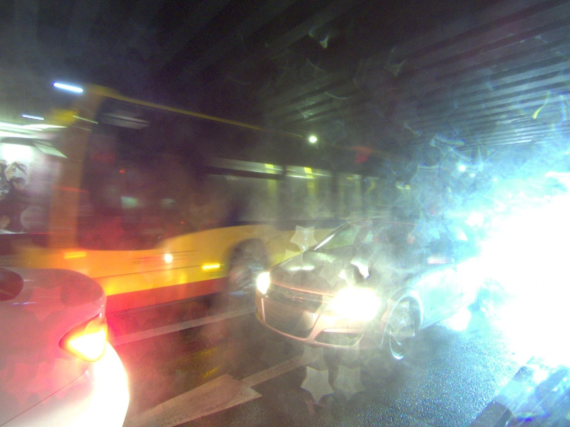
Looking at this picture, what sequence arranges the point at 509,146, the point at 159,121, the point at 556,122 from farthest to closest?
the point at 509,146
the point at 556,122
the point at 159,121

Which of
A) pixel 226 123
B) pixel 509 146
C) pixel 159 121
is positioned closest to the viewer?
pixel 159 121

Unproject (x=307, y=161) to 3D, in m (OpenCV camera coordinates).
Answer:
(0.40, -0.94, 6.66)

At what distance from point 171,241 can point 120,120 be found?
5.26 feet

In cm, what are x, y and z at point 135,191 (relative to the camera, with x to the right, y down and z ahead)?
(-184, -26, 425)

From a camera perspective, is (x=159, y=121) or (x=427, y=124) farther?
(x=427, y=124)

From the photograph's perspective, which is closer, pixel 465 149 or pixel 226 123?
pixel 226 123

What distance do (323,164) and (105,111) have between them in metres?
4.11

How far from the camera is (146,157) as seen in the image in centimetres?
441

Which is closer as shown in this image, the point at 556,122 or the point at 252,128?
the point at 252,128

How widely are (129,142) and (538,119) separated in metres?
17.0

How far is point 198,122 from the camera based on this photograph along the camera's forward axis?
16.0 ft

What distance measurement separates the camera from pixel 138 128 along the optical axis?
4275 mm

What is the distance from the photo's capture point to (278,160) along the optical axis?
20.6 ft

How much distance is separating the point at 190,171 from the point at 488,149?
76.4ft

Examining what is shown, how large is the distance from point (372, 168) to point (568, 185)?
73.7 metres

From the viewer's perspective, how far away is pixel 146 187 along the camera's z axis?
4.91m

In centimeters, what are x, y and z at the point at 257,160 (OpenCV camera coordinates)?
(-45, -83, 574)

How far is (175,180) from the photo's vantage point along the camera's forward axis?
4952 millimetres

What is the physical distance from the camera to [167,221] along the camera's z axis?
4657mm

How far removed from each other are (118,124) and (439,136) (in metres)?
18.3

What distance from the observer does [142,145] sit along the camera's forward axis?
14.3 ft

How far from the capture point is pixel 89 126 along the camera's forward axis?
389cm
